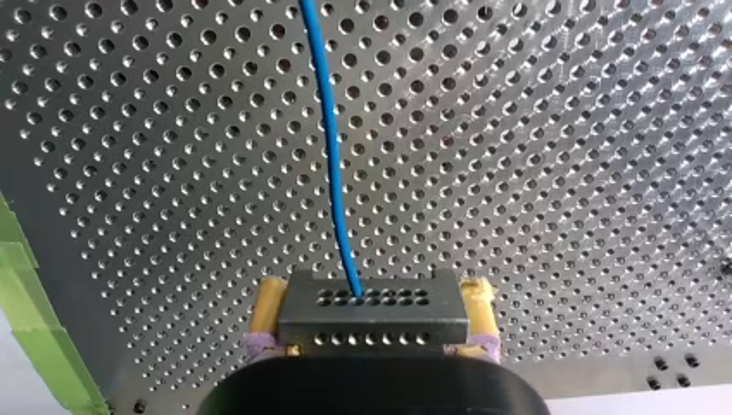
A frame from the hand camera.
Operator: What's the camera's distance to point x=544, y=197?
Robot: 0.373 m
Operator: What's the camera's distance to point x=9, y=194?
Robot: 0.354 m
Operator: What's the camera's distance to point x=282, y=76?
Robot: 0.316 m
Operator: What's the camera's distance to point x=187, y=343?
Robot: 0.446 m
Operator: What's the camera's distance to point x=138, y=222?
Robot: 0.373 m
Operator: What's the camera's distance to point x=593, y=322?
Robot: 0.443 m
